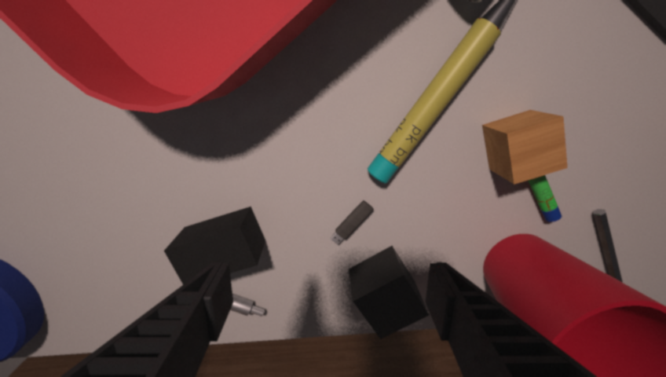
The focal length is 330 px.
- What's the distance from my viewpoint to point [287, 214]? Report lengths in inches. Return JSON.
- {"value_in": 9.2}
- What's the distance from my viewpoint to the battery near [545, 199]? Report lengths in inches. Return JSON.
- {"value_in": 8.8}
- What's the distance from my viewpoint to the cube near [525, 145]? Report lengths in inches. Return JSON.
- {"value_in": 7.5}
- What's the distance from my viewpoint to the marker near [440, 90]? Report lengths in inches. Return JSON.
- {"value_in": 7.6}
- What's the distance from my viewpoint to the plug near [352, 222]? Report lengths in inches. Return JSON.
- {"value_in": 9.1}
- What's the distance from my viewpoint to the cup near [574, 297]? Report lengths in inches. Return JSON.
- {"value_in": 6.7}
